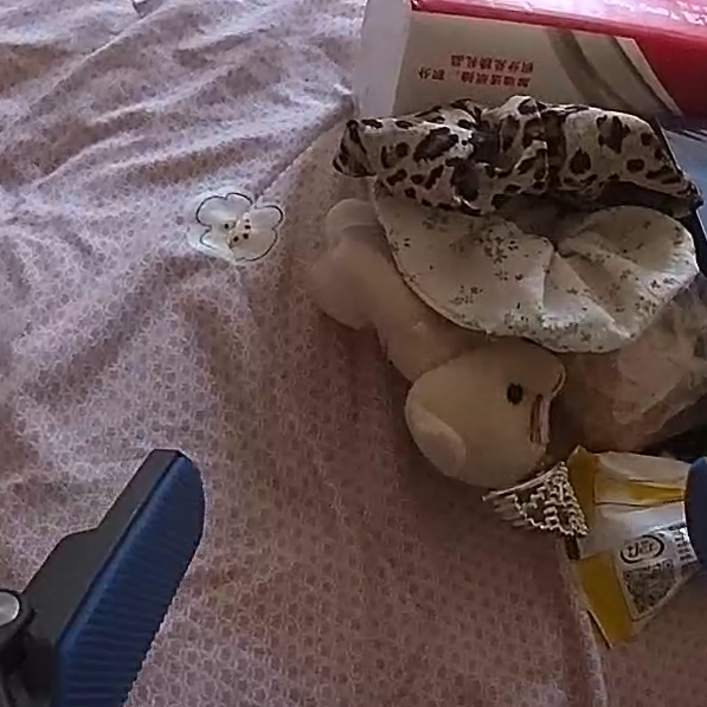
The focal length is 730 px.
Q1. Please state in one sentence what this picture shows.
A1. The picture shows a soft toy, fabric accessories, a small packet and a box lying on a patterned pink fabric, with parts of a gripper at the edges.

Q2. Give an estimate of the overall length of the leopard-print scrunchie @ (518, 146). No need to be exact.
A2. 9 cm.

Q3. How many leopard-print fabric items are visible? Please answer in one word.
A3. One

Q4. Give me the depth of the white floral scrunchie @ (565, 276). No need to be exact.
A4. 19 cm.

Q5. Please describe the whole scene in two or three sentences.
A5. A pale pink patterned cloth with a white flower motif covers the surface. On the right, a pale plush toy lies beneath a cream fabric piece and a leopard-print one, near a red and white box and a yellow and white packet. Dark blue gripper fingers enter the view from the left and right edges.

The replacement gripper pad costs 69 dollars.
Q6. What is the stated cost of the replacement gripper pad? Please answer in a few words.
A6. 69 dollars

